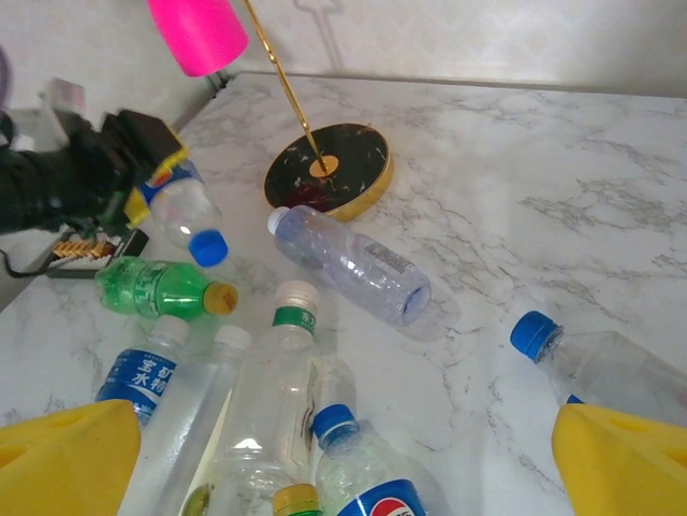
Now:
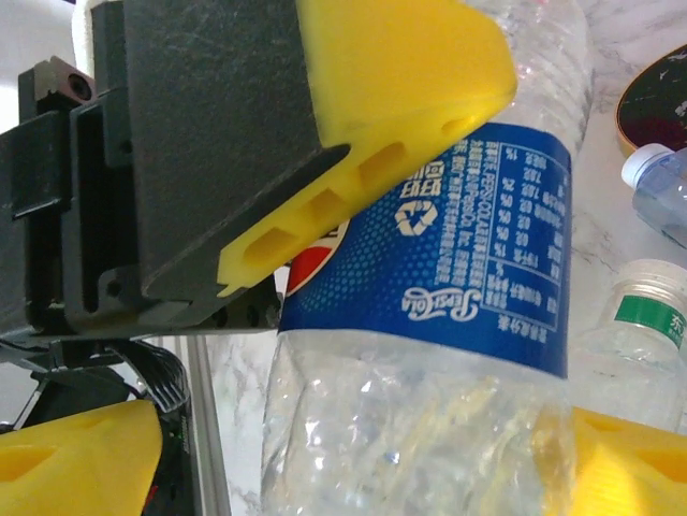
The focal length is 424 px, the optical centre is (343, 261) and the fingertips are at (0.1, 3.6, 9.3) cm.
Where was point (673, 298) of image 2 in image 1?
[303, 302]
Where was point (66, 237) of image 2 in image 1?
out of view
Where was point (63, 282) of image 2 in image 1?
out of view
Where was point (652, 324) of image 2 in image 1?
[290, 322]
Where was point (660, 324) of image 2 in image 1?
[295, 320]
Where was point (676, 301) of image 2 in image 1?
[305, 304]
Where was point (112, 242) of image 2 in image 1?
out of view
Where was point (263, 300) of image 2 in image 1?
out of view
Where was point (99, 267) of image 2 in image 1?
out of view
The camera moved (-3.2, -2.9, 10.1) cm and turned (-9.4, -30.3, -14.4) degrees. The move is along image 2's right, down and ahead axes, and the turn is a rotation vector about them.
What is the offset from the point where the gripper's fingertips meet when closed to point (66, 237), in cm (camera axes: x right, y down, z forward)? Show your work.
Match in image 1: out of view, so can't triangulate
Depth by eye ≈ 7.5 cm
Right of the camera = (x - centre x) · depth / focal length = (66 - 343) · 7.5 / 424 = -4.9 cm
Down from the camera = (y - centre y) · depth / focal length = (237 - 261) · 7.5 / 424 = -0.4 cm
Offset = (right, down, depth) - fingertips = (-4.9, -0.4, 7.5) - (0.1, 3.6, 9.3) = (-5.0, -4.0, -1.8) cm
Is that point where the fingertips would close? no
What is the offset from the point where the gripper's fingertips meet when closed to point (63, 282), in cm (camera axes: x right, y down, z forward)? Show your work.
Match in image 1: out of view, so can't triangulate
Depth by eye ≈ 7.4 cm
Right of the camera = (x - centre x) · depth / focal length = (63 - 343) · 7.4 / 424 = -4.9 cm
Down from the camera = (y - centre y) · depth / focal length = (282 - 261) · 7.4 / 424 = 0.4 cm
Offset = (right, down, depth) - fingertips = (-4.9, 0.4, 7.4) - (0.1, 3.6, 9.3) = (-5.0, -3.2, -1.9) cm
Is that point where the fingertips would close? no
